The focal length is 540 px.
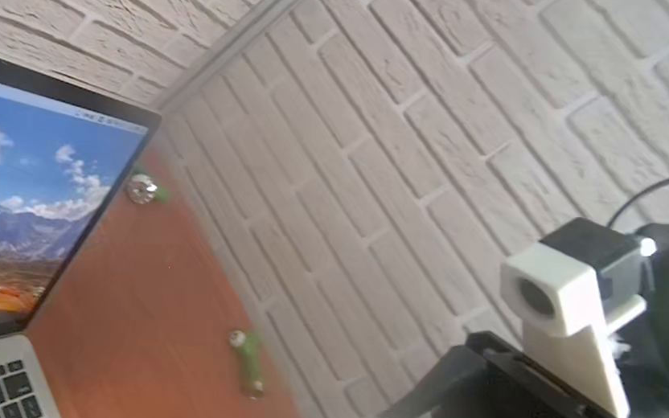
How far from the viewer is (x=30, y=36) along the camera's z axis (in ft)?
1.859

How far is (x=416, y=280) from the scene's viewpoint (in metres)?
0.823

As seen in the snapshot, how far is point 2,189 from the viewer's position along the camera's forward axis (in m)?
0.268

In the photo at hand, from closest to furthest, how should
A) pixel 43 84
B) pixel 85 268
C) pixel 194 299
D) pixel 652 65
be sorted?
pixel 43 84 < pixel 85 268 < pixel 194 299 < pixel 652 65

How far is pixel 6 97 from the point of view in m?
0.231

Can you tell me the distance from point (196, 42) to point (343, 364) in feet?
1.662

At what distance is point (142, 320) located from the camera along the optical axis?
0.561 meters

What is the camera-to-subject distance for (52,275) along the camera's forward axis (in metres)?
0.372

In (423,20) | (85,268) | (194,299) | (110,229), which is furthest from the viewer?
(423,20)

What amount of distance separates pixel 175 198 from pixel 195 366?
11.24 inches

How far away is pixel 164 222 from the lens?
739 millimetres

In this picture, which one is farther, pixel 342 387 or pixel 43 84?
pixel 342 387

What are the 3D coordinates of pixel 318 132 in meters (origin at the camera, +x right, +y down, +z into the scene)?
(-0.030, -0.107, 0.850)

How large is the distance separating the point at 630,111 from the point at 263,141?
0.443 m

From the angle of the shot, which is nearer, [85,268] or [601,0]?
[85,268]

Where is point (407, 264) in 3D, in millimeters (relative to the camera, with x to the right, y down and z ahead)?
(87, 73, 825)

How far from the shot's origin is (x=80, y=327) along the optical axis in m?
0.465

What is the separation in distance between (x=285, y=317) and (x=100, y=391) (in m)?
0.432

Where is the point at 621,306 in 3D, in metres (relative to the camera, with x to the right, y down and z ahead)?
(0.132, 0.045, 0.333)

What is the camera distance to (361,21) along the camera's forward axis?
0.838m

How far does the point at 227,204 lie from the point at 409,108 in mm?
300

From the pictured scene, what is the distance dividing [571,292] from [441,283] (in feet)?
1.686
